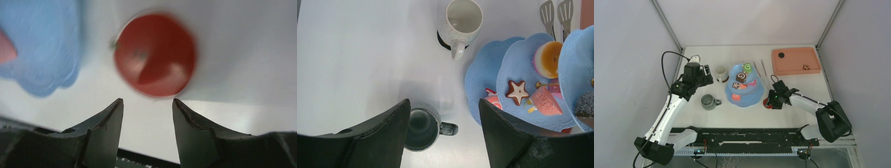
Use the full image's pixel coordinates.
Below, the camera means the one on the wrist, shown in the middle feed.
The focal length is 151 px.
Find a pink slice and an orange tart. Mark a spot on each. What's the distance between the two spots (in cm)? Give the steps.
Pink slice: pixel (545, 101), depth ≈ 25.0 cm
Orange tart: pixel (547, 59), depth ≈ 27.3 cm
Difference in the image plane ≈ 7.7 cm
Depth difference = 27.3 - 25.0 = 2.3 cm
Straight-line distance = √(difference in the image plane² + depth difference²) = √(7.7² + 2.3²) = 8.0 cm
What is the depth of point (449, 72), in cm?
37.7
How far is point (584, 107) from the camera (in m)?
0.178
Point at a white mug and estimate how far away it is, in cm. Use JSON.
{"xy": [463, 17], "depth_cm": 35.0}
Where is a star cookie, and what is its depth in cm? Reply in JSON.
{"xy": [517, 92], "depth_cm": 28.4}
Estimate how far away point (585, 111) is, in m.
0.176
